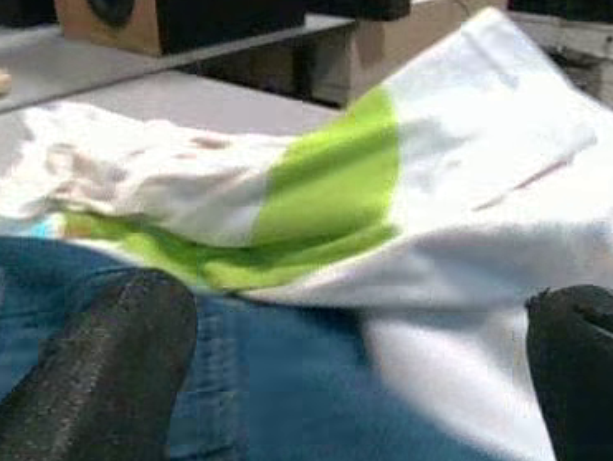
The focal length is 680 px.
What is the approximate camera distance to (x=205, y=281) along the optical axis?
0.353 meters

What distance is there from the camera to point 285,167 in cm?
32.1

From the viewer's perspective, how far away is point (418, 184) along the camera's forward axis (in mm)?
290

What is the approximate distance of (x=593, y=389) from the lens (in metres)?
0.079

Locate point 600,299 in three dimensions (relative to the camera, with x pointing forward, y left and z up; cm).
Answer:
(8.8, -3.8, -0.9)

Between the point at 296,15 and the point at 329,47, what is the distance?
0.444 feet

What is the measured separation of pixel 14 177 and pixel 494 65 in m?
0.277

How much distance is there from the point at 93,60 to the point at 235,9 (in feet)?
0.665

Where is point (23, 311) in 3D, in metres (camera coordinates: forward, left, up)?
(0.226, 0.095, -0.027)

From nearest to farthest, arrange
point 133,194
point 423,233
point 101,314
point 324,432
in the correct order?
1. point 101,314
2. point 324,432
3. point 423,233
4. point 133,194

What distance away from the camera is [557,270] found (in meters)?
0.243

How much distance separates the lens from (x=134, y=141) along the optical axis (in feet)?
1.259

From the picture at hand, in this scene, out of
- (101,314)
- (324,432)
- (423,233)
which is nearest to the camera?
(101,314)

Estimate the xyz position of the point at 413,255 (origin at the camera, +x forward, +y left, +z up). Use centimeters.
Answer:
(26.5, -4.2, -1.0)

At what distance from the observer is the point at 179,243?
0.365 meters

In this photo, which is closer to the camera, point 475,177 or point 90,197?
point 475,177

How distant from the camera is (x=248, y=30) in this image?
0.957 metres

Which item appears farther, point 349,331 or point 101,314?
point 349,331

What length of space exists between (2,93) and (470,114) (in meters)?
0.600

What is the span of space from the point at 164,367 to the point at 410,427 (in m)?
0.124

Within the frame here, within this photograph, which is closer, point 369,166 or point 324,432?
point 324,432

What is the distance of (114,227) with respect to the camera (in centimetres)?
36.6

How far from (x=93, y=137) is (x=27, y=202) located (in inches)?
2.07
